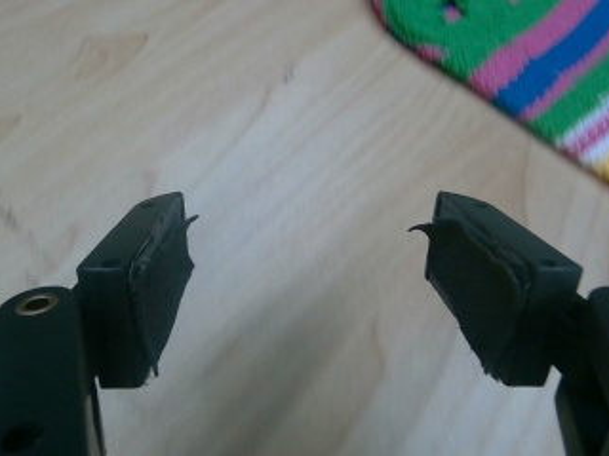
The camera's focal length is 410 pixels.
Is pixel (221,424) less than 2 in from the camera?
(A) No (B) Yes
(A) No
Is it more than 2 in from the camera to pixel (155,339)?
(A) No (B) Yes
(B) Yes
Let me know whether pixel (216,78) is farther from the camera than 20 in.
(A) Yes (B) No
(B) No
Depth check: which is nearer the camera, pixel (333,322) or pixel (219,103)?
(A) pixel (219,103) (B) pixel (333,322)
(B) pixel (333,322)
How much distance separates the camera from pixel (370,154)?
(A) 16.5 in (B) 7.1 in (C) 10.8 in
(B) 7.1 in
